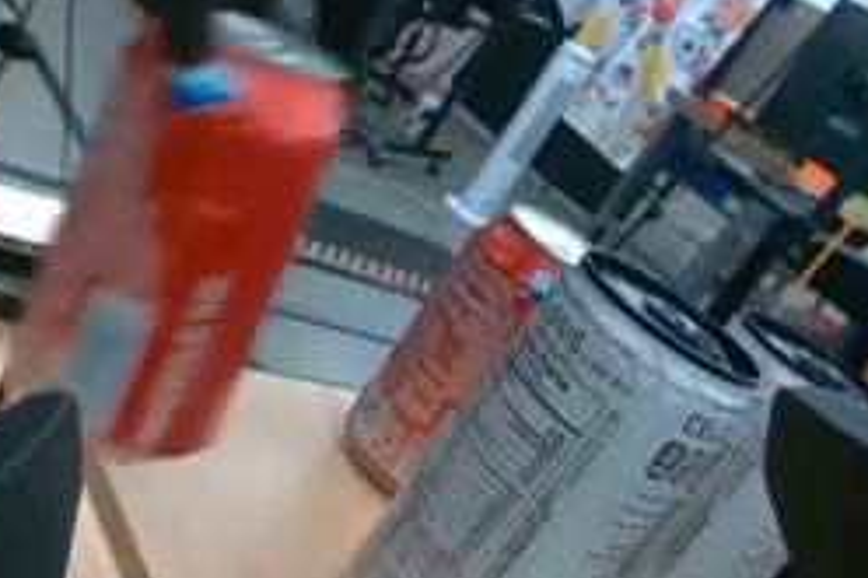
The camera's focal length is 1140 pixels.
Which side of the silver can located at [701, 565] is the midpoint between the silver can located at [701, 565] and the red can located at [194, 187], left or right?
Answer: left
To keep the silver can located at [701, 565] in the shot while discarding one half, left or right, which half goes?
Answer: left
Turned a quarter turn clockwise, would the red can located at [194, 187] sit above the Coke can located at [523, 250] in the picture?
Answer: yes
